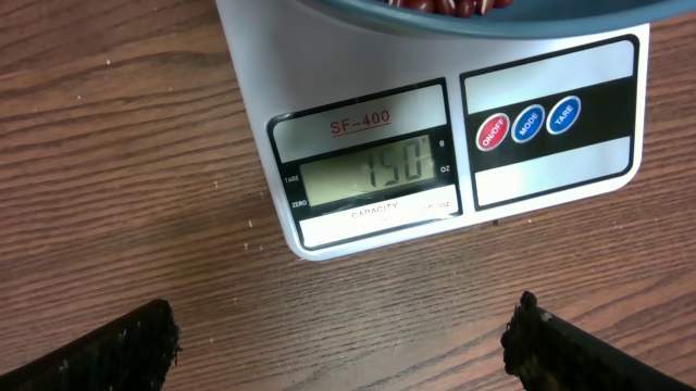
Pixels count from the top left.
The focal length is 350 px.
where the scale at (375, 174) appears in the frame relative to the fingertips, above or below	above
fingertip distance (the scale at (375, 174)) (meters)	0.063
